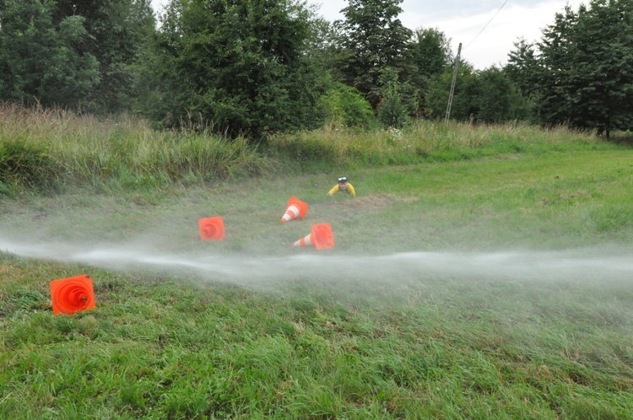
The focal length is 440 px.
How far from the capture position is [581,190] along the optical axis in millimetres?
6266

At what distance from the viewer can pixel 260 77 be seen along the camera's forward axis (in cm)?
828

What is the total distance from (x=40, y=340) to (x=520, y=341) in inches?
102

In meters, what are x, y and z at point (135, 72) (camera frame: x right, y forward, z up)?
(-3.72, 9.09, 2.82)

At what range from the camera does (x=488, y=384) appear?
1.99 m

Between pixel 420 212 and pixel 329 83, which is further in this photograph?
pixel 329 83

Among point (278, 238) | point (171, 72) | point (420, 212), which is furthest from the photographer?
point (171, 72)

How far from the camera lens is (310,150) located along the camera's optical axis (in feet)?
30.9

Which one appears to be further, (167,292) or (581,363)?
(167,292)

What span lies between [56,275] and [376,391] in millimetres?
2706

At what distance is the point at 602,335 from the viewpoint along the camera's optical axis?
2342 millimetres

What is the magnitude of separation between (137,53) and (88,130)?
2594 millimetres

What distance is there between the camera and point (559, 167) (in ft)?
31.8

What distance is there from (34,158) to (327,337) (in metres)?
5.95

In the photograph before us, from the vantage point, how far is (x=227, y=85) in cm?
839

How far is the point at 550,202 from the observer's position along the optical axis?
221 inches

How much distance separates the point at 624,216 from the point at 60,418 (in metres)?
5.13

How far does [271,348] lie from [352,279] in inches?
44.0

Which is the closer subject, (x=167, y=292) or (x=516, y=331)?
(x=516, y=331)

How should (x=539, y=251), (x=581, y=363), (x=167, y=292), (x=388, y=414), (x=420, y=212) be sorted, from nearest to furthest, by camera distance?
(x=388, y=414) < (x=581, y=363) < (x=167, y=292) < (x=539, y=251) < (x=420, y=212)

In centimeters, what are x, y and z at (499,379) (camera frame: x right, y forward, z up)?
(84, 202, -77)

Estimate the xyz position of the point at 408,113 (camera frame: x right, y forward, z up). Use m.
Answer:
(3.33, 16.06, 3.51)

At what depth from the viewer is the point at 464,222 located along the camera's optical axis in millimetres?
4910
